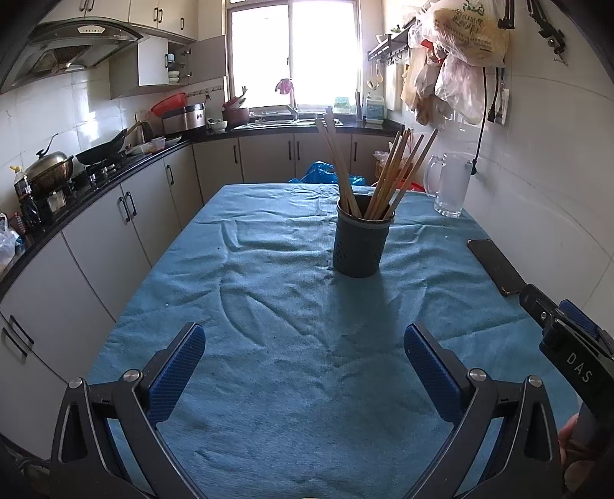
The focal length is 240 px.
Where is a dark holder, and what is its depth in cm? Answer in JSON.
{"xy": [359, 238], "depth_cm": 30.6}
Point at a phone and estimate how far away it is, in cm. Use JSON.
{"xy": [506, 278], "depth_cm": 32.2}
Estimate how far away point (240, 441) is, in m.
0.16
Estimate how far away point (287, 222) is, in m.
0.48
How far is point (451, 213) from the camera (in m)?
0.52
